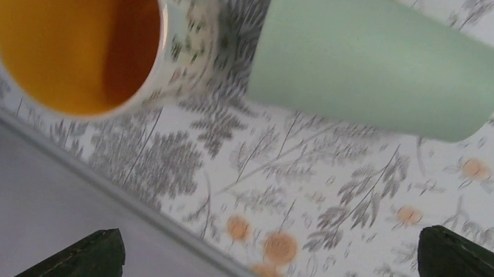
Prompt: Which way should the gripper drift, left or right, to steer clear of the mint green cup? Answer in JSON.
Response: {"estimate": "left"}

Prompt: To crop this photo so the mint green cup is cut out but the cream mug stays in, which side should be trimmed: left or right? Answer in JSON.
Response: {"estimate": "right"}

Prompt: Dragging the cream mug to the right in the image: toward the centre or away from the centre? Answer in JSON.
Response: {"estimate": "toward the centre"}

